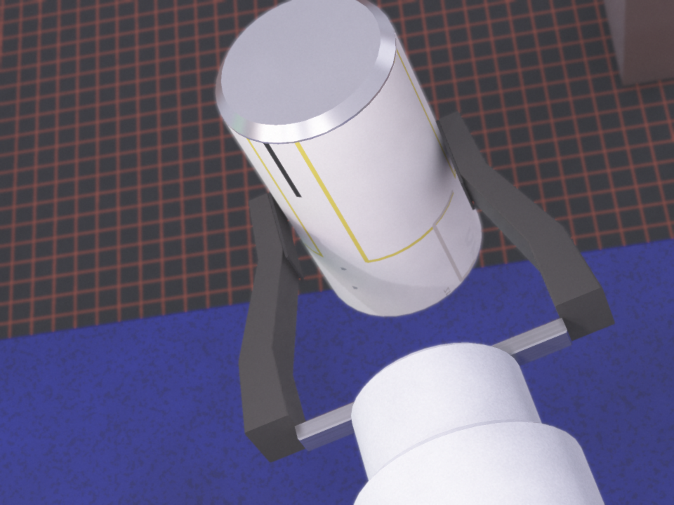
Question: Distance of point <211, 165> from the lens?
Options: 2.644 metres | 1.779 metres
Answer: 1.779 metres

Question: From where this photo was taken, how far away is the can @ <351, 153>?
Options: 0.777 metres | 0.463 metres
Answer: 0.463 metres

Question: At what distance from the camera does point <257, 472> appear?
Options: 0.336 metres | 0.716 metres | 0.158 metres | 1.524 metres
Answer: 0.716 metres

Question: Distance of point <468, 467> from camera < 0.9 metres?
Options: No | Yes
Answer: Yes

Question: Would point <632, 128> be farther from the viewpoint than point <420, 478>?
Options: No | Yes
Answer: Yes

